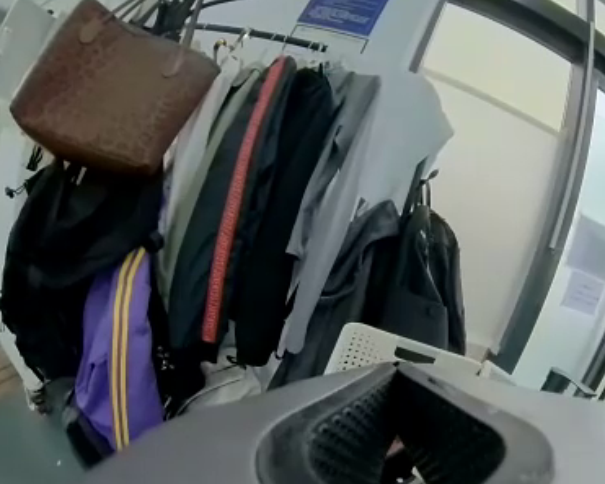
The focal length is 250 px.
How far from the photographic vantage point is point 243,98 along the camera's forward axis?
500mm

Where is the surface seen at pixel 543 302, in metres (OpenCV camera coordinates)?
(1.157, 0.314, 0.807)

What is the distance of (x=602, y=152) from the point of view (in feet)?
2.092

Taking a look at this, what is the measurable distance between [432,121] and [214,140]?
54.3cm

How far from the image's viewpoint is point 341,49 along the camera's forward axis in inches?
29.36

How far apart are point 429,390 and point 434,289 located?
1.482 ft

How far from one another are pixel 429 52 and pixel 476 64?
25.8cm

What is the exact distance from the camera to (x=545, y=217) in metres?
0.807

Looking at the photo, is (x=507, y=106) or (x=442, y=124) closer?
(x=442, y=124)

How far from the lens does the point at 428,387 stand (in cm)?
7.4

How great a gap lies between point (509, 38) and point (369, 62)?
1.107m

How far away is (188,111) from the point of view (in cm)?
46.3

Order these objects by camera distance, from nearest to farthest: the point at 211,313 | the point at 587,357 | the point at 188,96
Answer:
1. the point at 188,96
2. the point at 211,313
3. the point at 587,357

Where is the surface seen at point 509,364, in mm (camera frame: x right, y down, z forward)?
(1013, 660, 881)

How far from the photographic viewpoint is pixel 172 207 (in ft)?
1.785

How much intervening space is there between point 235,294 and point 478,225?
1038 mm

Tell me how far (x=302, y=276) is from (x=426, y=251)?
266mm

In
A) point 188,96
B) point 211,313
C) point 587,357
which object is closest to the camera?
point 188,96

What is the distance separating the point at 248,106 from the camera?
0.493 meters

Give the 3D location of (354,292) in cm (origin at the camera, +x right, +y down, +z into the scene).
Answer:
(11.6, 11.8, 55.6)

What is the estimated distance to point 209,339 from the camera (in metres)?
0.529

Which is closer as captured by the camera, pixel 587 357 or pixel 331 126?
pixel 331 126

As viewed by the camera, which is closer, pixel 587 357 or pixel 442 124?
pixel 442 124
